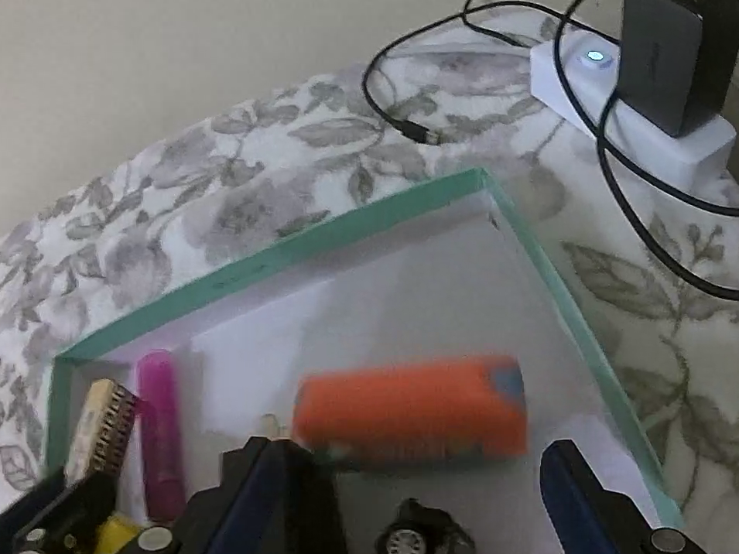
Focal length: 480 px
<question>Moving the center of a region of interest from the orange toy near (455,410) over to the black charger near (682,26), is the horizontal move to the left or right?</question>
<answer>right</answer>
<question>In a mirror-image copy of this photo, is the orange toy near (455,410) to the right or left of the black charger near (682,26)?</question>
<answer>right</answer>
